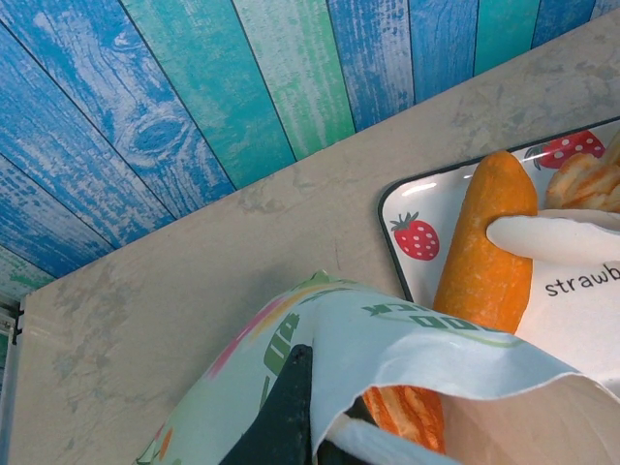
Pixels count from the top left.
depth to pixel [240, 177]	0.526 m.
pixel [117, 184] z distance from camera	0.466 m.
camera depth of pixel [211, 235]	0.483 m.
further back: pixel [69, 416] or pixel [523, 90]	Pixel [523, 90].
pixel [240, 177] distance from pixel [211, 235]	0.096 m.
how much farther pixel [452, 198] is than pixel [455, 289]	0.107 m.
